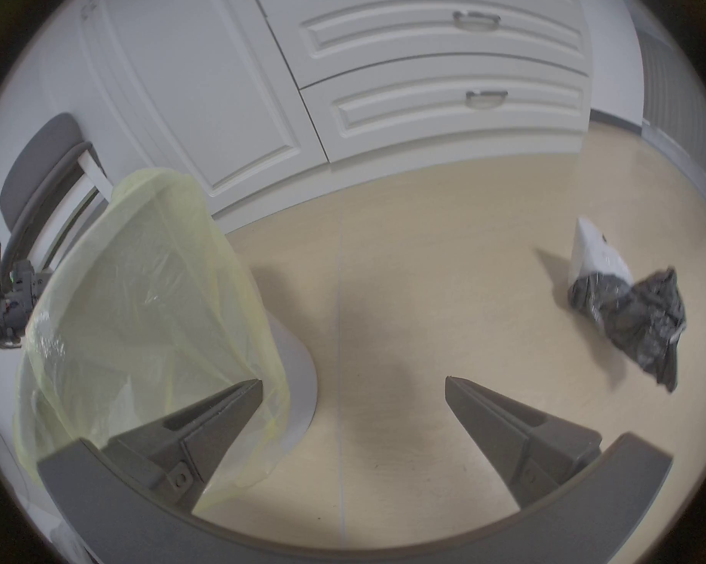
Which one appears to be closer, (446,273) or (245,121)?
(446,273)

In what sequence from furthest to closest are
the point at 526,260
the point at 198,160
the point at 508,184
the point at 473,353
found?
1. the point at 198,160
2. the point at 508,184
3. the point at 526,260
4. the point at 473,353

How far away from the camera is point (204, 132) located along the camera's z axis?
1.089 ft

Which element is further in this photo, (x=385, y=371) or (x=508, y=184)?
(x=508, y=184)

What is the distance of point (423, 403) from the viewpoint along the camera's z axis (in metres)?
0.176

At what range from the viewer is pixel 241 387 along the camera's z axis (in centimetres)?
7.4

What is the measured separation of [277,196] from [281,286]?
12.06 inches

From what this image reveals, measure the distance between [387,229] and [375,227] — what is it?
25 mm

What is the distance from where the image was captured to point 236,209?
1.714 feet

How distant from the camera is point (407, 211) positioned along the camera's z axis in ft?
1.198

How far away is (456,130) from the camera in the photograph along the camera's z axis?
365 mm

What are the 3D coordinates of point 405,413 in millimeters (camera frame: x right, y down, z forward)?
(54, 133, 176)

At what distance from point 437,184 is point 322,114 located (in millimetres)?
292

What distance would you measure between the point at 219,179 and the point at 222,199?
0.065 meters

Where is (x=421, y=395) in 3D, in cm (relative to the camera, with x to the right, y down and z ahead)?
(7.1, 11.7, 18.1)

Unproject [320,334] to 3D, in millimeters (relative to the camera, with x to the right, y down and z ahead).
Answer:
(-44, 71, 264)

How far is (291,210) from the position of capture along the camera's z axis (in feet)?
1.728

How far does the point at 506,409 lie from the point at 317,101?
0.516m

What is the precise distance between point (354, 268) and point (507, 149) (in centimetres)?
53.1

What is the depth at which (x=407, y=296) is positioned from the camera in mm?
256

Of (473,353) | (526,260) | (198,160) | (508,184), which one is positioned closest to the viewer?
(473,353)

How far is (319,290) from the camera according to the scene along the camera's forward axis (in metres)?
0.312
